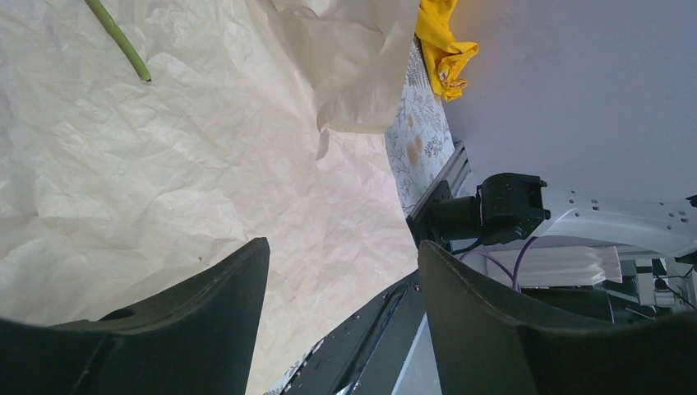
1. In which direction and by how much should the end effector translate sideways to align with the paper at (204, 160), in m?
From here, 0.091 m to the left.
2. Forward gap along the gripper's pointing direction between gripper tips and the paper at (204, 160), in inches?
Approximately 3.2 in.
